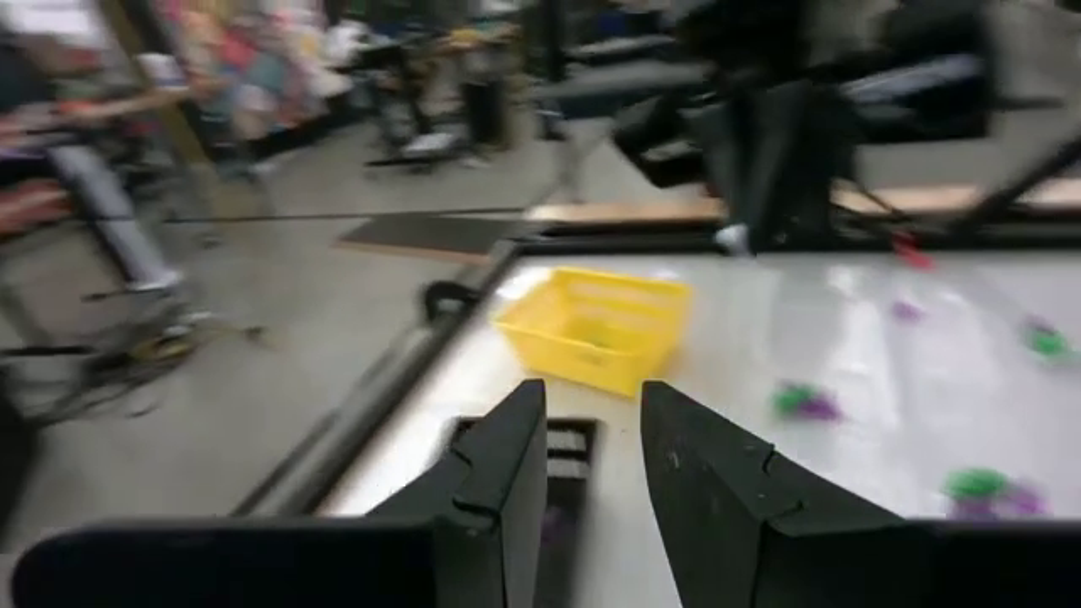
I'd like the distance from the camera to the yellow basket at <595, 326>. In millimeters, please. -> Maybe 562 mm.
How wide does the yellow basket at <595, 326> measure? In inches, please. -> 6.2 in
